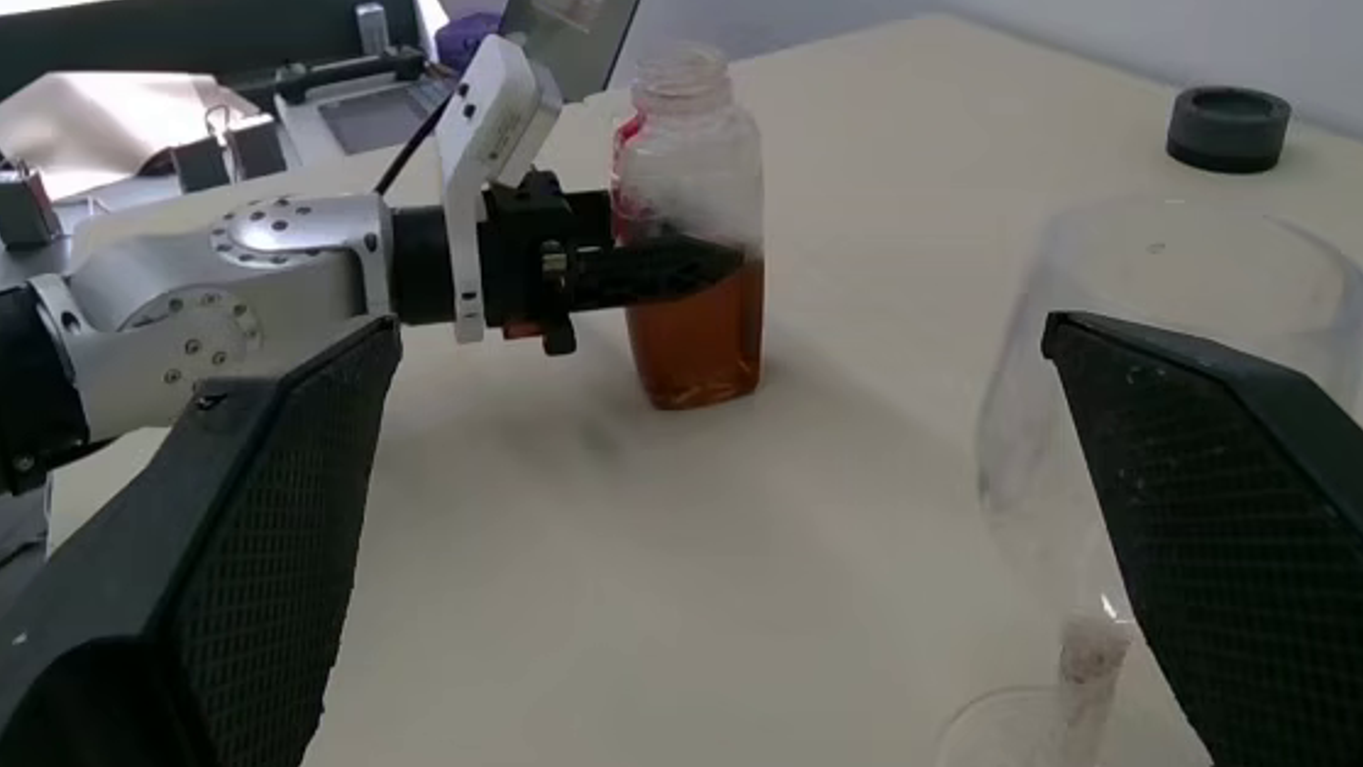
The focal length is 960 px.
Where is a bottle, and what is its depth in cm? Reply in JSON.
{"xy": [690, 150], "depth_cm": 35.2}
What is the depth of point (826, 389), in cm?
42.1
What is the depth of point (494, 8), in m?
1.094
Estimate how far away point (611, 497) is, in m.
0.369
